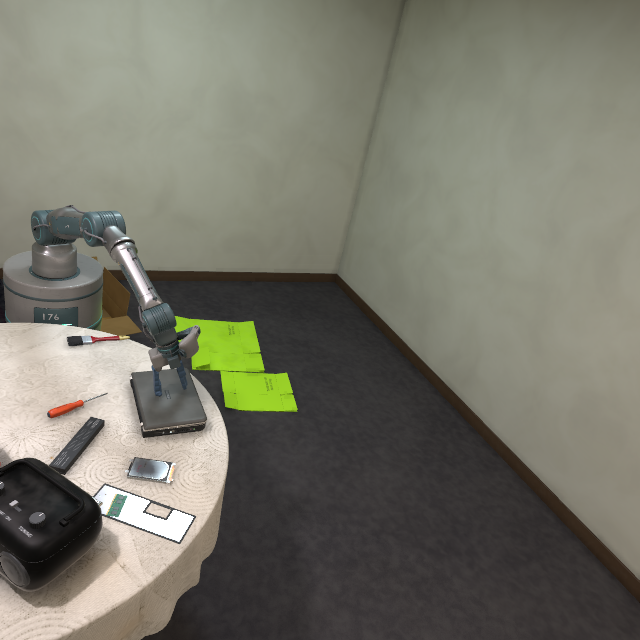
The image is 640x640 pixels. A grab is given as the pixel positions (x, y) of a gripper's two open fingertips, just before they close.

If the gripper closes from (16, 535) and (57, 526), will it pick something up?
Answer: No

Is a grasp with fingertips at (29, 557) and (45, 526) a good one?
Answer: No

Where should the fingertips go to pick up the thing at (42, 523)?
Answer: [[22, 525], [51, 520]]

